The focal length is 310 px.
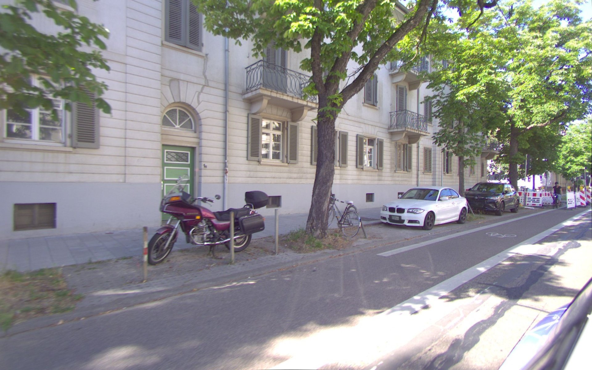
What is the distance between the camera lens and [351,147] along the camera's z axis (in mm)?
15348

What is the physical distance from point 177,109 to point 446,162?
19216 millimetres

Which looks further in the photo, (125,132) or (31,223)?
(125,132)

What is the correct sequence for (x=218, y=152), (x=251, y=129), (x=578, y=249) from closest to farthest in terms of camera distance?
(x=578, y=249)
(x=218, y=152)
(x=251, y=129)

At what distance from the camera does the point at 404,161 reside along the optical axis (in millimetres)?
19086

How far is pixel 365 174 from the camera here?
16.1m

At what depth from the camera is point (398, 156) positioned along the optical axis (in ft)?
61.0

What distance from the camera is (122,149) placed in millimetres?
8304

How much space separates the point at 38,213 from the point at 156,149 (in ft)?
10.2

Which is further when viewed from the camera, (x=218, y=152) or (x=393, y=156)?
(x=393, y=156)

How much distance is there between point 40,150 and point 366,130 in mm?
13446

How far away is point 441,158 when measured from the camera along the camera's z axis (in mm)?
21780

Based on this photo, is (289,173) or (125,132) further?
(289,173)

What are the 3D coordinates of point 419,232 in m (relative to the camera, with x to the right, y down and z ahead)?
(3.85, 1.48, 9.27)

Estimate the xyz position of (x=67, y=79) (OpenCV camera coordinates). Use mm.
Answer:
(-2706, -1182, 3684)

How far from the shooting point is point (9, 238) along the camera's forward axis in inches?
266

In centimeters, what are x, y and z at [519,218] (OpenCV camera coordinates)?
(988, 156, 1330)

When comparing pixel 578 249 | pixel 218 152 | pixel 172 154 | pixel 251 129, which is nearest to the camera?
pixel 578 249

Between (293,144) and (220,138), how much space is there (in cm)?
329

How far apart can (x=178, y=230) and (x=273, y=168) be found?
6732 millimetres

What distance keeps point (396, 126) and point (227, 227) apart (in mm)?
13989

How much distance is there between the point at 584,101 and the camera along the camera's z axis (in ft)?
62.1

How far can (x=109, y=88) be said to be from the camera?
3934 mm
